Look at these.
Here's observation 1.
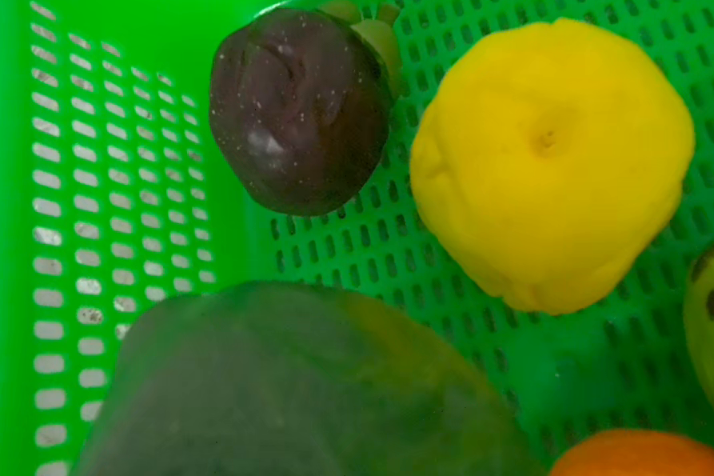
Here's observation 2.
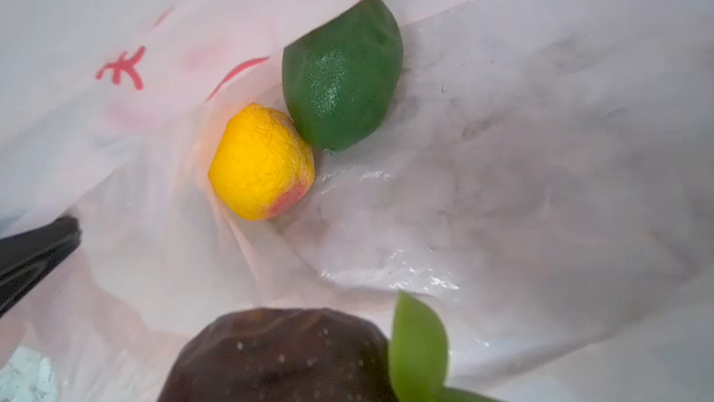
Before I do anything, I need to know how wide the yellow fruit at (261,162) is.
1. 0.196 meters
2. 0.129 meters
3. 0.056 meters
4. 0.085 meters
3
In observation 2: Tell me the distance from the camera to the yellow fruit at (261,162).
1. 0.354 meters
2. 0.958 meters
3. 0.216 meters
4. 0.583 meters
3
